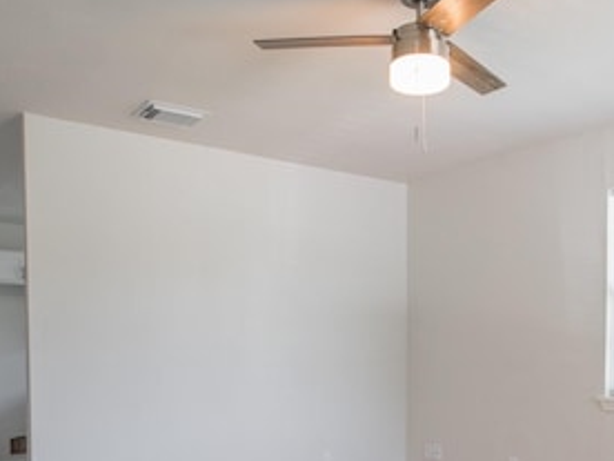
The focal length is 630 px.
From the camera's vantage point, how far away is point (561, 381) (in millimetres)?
3820

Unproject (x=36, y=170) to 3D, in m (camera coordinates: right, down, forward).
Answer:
(-1.49, -0.31, 3.92)

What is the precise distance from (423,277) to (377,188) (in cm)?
83

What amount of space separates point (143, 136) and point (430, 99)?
6.10 feet

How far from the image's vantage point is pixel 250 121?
3.92m

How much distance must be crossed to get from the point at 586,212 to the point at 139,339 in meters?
2.93

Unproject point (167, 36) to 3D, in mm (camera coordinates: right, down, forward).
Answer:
(-549, -782, 2863)

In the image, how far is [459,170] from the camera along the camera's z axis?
4835 mm

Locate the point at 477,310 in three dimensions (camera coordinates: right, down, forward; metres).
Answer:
(1.28, 0.60, 4.53)

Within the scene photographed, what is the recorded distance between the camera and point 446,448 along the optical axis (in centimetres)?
467

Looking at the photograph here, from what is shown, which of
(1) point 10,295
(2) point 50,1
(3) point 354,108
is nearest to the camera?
(2) point 50,1

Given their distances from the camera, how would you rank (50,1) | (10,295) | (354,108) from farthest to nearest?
(10,295) → (354,108) → (50,1)

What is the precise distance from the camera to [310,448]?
15.2 feet

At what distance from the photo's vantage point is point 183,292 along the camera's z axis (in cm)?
430

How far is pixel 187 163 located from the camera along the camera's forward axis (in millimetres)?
4409

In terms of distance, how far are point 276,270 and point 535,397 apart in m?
2.05

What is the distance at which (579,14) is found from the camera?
2.47 meters

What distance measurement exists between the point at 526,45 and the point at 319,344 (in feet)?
9.14

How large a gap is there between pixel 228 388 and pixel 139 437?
655 mm

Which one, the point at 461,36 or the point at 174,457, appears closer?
the point at 461,36

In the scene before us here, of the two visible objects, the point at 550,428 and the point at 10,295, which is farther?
the point at 10,295

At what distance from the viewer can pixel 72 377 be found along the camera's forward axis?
3.86 m

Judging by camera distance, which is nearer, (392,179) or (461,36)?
(461,36)
